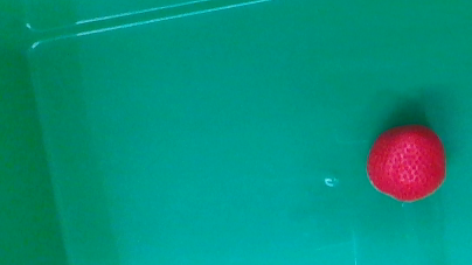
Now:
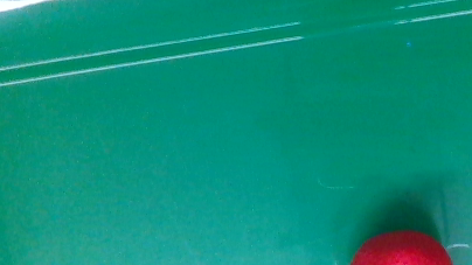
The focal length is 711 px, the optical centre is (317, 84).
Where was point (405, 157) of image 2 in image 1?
[408, 74]
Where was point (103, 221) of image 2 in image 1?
[187, 126]
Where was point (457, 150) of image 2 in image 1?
[445, 67]
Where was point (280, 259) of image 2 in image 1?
[318, 152]
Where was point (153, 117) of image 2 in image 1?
[222, 49]
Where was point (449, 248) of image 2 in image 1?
[441, 140]
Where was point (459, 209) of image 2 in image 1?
[448, 111]
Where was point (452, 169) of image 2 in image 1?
[442, 82]
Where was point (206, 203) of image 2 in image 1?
[262, 112]
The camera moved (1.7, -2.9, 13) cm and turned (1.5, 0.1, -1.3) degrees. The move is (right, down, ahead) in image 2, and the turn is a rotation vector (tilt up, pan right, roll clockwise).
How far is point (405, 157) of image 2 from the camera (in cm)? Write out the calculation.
Match in image 1: (408, 74)
Lens distortion: small
Without the rotation = (408, 74) rotated by (-1.5, -0.1, 1.3) degrees = (407, 95)
Disparity in y = 95 − 157 = -62 px
Pixels from centre = 95 − 84 = 11 px
Depth = (focal length × move down − pixels from centre × move ahead) / disparity = (711 × (-2.9) − 11 × 13) / (-62) = (-2061.9 − 143) / (-62) = -2204.9 / (-62) = 35.6 cm
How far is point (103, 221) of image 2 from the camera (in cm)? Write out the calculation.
Match in image 1: (187, 126)
Lens distortion: small
Without the rotation = (187, 126) rotated by (-1.5, -0.1, 1.3) degrees = (184, 142)
Disparity in x = 184 − 103 = 81 px
Pixels from centre = 184 − 317 = -133 px
Depth = (focal length × move right − pixels from centre × move ahead) / disparity = (711 × 1.7 − (-133) × 13) / 81 = (1208.7 − (-1729)) / 81 = 2937.7 / 81 = 36.3 cm
